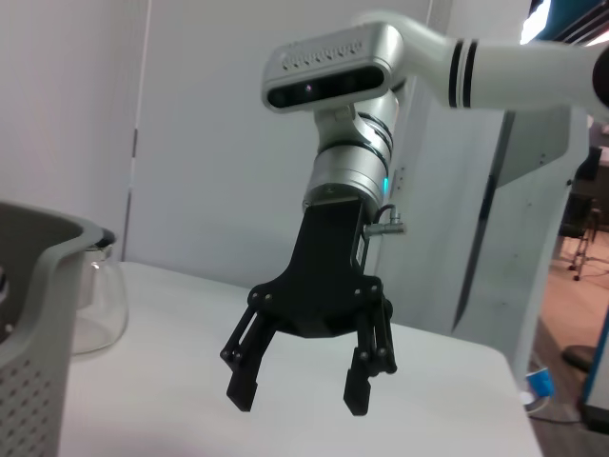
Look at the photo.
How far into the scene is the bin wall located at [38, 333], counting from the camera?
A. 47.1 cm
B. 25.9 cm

B. 25.9 cm

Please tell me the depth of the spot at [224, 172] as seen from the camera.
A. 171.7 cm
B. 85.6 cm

B. 85.6 cm

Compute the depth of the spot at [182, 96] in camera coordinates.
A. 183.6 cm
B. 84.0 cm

B. 84.0 cm

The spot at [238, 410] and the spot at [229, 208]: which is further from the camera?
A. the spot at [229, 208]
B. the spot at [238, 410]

A. the spot at [229, 208]

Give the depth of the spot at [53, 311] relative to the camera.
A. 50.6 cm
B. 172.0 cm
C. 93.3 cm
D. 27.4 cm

D. 27.4 cm

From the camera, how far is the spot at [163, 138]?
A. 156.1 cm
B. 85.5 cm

B. 85.5 cm

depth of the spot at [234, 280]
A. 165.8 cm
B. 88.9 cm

B. 88.9 cm

